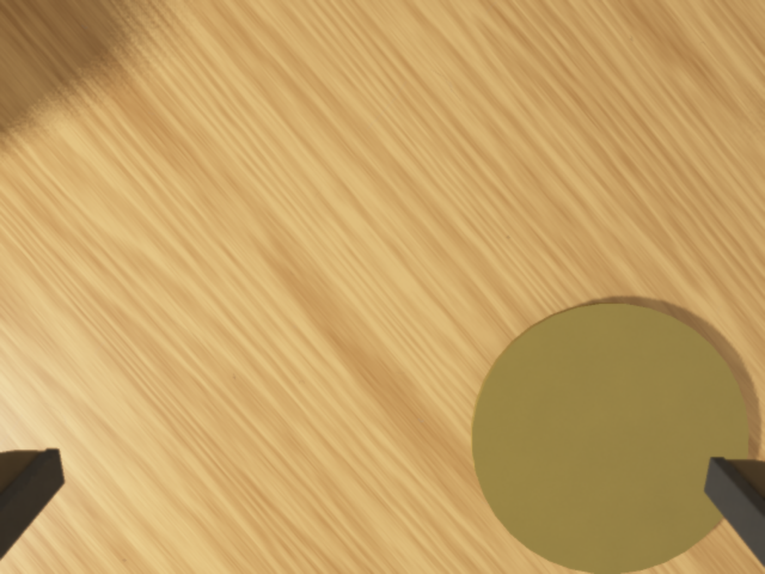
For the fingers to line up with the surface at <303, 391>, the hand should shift 3 cm left.
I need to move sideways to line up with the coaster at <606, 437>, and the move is 8 cm right.
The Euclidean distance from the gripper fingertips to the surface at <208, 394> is 14 cm.
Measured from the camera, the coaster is 21 cm away.
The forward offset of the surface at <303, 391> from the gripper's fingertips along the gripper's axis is 11 cm.
